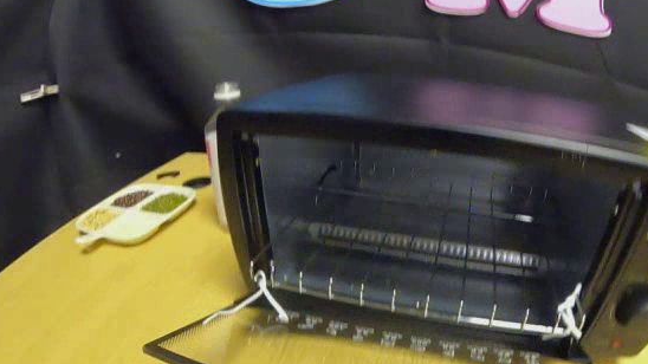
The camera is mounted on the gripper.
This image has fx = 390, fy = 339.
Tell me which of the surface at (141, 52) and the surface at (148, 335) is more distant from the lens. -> surface at (141, 52)
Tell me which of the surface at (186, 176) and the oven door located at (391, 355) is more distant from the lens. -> surface at (186, 176)
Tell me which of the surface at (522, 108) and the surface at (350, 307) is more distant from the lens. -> surface at (350, 307)
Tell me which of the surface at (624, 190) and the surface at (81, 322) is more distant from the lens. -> surface at (81, 322)
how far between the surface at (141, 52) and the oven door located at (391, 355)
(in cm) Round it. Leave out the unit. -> 85
